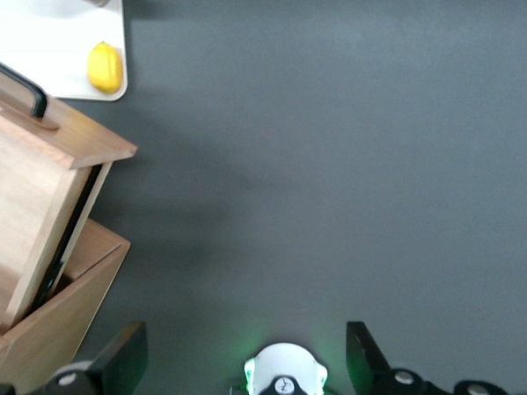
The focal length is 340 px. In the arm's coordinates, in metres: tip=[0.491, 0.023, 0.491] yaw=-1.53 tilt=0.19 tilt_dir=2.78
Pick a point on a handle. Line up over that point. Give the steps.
Handle: pixel (40, 105)
Where the gripper would land: (280, 159)
Error right in the image ≈ -0.246 m
Error up in the image ≈ 0.104 m
Image right, in the arm's axes = (cos(yaw), sin(yaw)) = (cos(-1.53), sin(-1.53)) = (0.041, -0.999)
Image up, in the arm's axes = (-sin(yaw), cos(yaw)) = (0.999, 0.041)
Move = error right × image right + error up × image up = -0.246 × (0.041, -0.999) + 0.104 × (0.999, 0.041) = (0.094, 0.250) m
Goal = tip + move = (0.491, 0.023) + (0.094, 0.250) = (0.585, 0.273) m
Length of the move = √(0.094² + 0.250²) = 0.267 m
Lined up before the move (within 0.02 m)? 0.267 ≥ 0.02, so no
